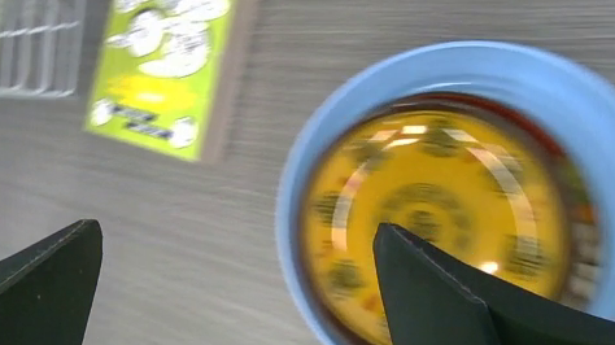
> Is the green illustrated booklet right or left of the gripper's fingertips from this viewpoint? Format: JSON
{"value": "left"}
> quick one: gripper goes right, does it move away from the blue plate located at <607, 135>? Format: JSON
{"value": false}
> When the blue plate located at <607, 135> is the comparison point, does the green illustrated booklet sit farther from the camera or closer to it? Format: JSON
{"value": "farther"}
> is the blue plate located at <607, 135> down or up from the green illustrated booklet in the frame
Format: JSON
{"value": "down"}
